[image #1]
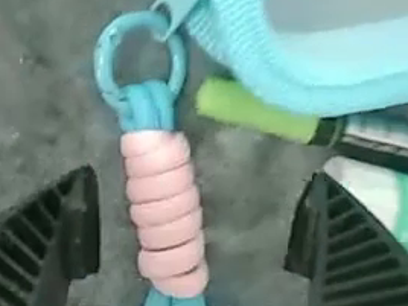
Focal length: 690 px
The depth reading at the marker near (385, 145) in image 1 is 6 inches.
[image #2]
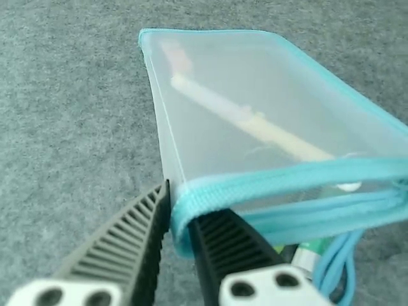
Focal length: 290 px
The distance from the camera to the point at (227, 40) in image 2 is 9 inches.
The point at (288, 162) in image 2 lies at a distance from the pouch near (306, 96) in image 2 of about 2 inches.
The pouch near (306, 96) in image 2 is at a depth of 8 inches.
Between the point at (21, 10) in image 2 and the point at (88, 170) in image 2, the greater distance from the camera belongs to the point at (21, 10) in image 2.
